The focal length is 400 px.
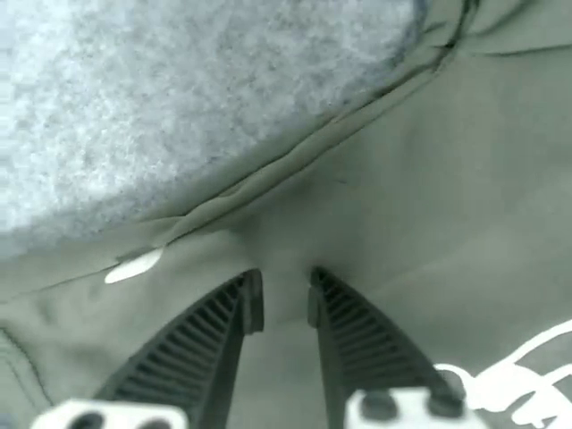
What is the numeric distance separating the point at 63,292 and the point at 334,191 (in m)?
0.103

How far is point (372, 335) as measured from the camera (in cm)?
9.7

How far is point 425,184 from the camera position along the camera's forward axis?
0.129 meters

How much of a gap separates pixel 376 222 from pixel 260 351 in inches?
2.48

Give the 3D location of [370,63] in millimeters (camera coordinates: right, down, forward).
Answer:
(27, -48, 128)

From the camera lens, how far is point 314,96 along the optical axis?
132 mm

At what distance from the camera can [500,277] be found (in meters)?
0.133

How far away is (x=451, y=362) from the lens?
0.466 feet

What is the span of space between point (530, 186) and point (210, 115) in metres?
0.105

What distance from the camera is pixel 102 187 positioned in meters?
0.142

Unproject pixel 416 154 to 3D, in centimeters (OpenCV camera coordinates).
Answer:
(4.1, -1.9, 12.7)

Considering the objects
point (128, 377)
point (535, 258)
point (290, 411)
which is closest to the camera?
point (128, 377)

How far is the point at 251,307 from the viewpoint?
11.9cm

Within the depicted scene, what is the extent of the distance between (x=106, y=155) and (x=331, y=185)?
7.7 centimetres

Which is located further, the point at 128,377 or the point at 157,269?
the point at 157,269

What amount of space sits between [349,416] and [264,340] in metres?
0.076

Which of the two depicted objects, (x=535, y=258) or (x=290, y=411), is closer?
(x=535, y=258)

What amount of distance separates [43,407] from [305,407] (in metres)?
0.101

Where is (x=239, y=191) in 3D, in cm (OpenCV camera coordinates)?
(-1.5, -0.7, 13.3)

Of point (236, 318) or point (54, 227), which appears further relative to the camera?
point (54, 227)

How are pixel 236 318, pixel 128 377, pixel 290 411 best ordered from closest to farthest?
pixel 128 377 < pixel 236 318 < pixel 290 411

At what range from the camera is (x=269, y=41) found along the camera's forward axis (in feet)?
0.418

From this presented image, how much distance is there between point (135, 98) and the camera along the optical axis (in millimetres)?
133
